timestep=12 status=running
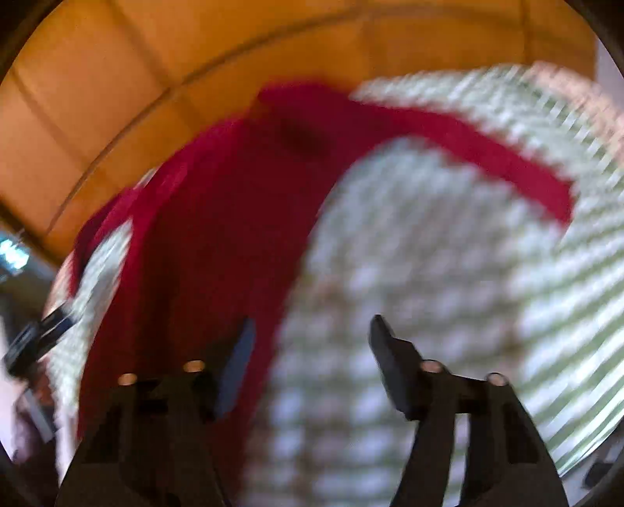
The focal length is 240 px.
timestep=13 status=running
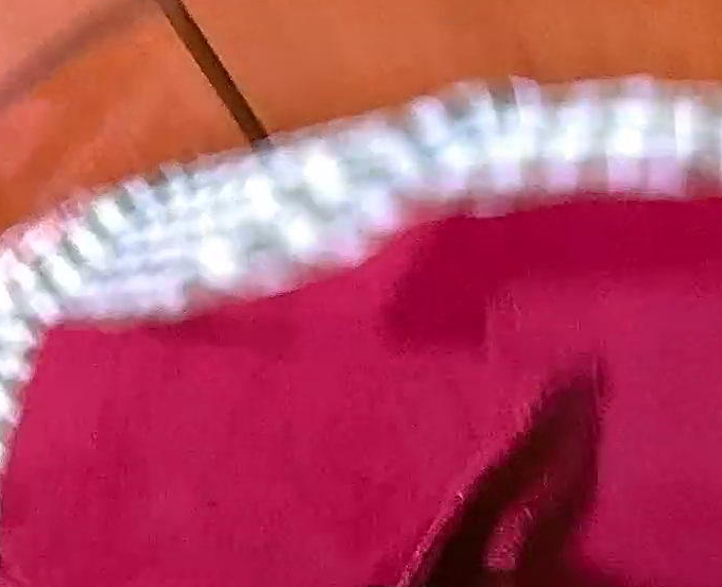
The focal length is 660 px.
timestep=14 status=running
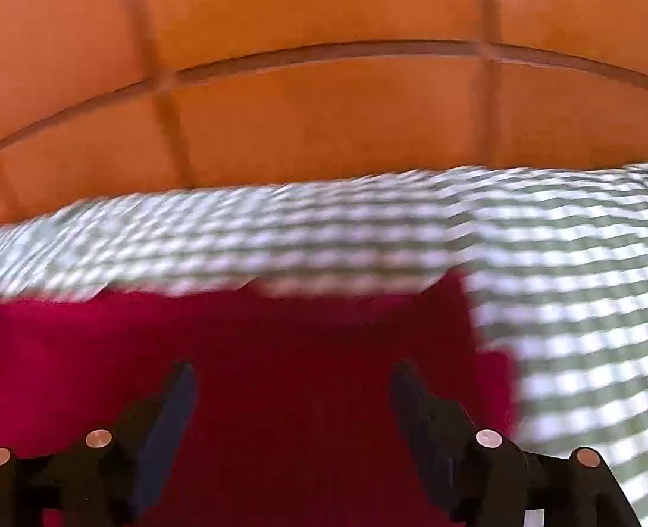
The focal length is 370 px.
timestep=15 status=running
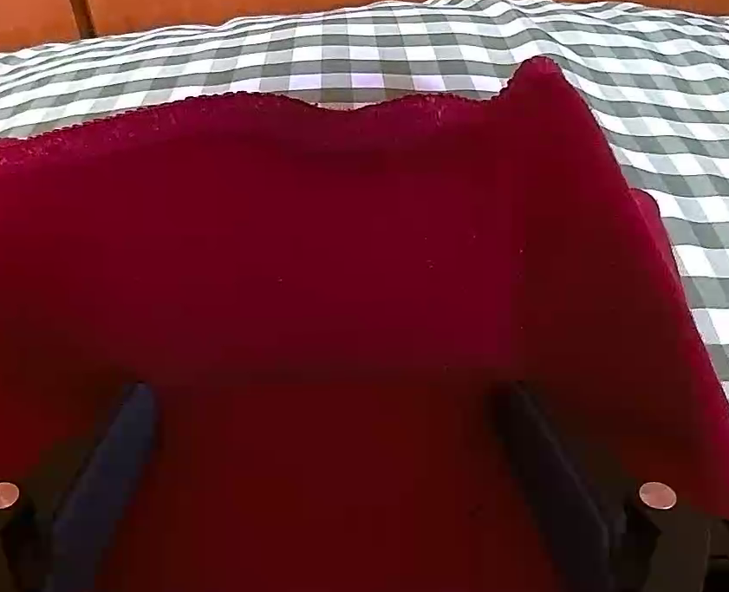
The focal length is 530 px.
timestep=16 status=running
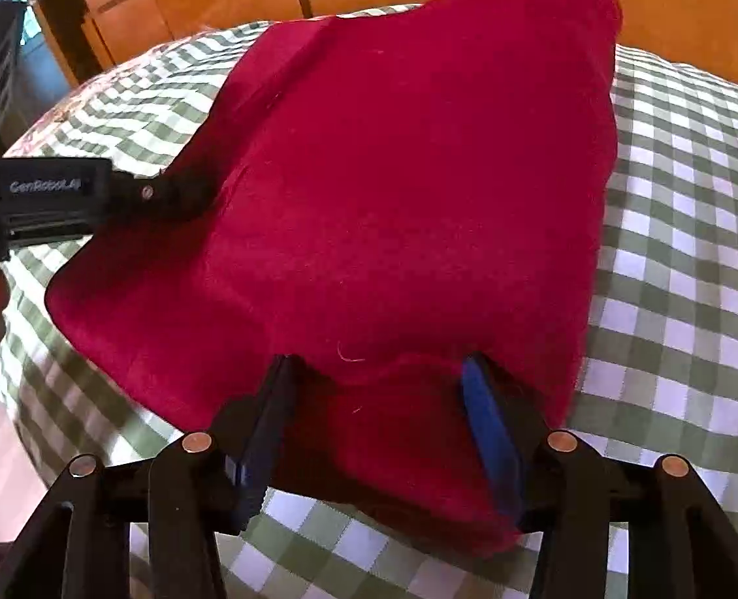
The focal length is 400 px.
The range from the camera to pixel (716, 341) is 12.0 cm.
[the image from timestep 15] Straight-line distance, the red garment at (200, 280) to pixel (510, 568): 10.6 cm.
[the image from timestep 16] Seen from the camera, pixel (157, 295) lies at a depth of 14.9 cm.
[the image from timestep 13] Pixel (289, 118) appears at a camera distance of 49.0 cm.
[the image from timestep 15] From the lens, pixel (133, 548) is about 10.2 cm away.
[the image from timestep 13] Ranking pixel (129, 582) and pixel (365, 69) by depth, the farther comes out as pixel (365, 69).
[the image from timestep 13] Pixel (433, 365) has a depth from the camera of 21.0 cm.
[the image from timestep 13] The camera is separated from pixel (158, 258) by 40.8 cm.
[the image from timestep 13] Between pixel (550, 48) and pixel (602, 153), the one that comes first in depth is pixel (602, 153).
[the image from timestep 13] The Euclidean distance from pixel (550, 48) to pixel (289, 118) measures 21.1 cm.
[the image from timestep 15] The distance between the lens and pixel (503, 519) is 11.0 cm.
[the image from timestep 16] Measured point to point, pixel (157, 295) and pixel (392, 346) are 9.9 cm apart.
